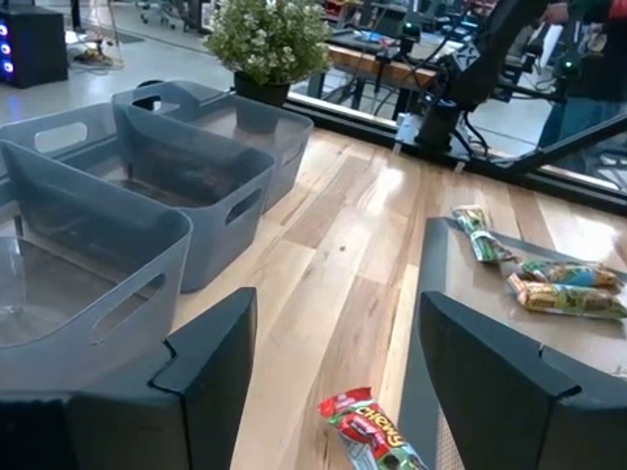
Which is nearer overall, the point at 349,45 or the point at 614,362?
the point at 614,362

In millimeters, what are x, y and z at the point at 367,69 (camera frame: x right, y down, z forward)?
(149, -455, 1168)

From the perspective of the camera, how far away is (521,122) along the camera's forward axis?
2.602 metres

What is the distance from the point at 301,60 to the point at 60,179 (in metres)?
0.391

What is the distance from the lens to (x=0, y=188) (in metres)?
0.336

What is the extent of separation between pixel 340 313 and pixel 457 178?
41.8 centimetres

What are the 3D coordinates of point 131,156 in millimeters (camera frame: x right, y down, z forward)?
(-201, -87, 464)

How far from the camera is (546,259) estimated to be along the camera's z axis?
49.1 cm

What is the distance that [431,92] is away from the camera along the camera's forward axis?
2.262 ft

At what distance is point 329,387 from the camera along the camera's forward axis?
0.279 m

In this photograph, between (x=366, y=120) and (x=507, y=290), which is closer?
(x=507, y=290)

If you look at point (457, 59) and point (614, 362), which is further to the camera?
point (457, 59)

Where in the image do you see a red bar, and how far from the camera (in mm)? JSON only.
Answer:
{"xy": [371, 428], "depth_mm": 231}

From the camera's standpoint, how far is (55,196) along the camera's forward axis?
32.3 centimetres

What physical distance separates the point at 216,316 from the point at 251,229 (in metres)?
0.307

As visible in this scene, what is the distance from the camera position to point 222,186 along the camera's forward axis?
43.5cm

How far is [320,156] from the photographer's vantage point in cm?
63.7

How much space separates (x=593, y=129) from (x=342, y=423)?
2.089 feet
